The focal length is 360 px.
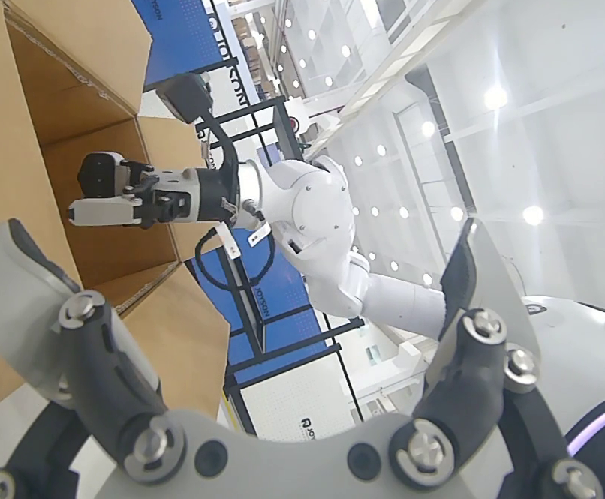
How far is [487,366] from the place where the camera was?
0.08 metres

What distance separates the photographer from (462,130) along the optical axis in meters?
5.44

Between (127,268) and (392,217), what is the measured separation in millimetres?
7206

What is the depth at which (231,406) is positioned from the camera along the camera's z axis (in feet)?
10.86

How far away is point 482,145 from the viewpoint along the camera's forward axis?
527.2 centimetres

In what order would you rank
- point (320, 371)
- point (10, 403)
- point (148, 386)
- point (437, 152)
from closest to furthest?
point (148, 386), point (10, 403), point (320, 371), point (437, 152)

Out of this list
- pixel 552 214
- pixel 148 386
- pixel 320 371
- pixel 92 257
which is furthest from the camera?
pixel 552 214

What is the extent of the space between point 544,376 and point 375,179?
722.9 cm

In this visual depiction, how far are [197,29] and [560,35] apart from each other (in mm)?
4196

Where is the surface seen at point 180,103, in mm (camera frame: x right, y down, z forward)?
(-107, -128, 298)

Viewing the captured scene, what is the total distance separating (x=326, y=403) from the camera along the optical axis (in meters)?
3.49

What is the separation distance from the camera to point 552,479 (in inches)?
2.69

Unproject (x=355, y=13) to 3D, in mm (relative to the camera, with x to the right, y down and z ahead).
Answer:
(919, -4011, 5690)

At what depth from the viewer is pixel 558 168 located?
14.614 feet

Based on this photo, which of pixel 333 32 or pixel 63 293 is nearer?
pixel 63 293

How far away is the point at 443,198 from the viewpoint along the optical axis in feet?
20.20

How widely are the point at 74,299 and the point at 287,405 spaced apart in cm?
365.8

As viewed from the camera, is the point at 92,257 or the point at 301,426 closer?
the point at 92,257

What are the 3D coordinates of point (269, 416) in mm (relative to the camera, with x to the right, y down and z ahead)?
(-301, 1518, 3444)

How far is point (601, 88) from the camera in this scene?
380.2 centimetres

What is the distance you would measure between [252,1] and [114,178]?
733.2 cm

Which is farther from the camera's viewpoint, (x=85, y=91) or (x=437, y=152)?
(x=437, y=152)

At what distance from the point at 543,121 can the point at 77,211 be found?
217.03 inches
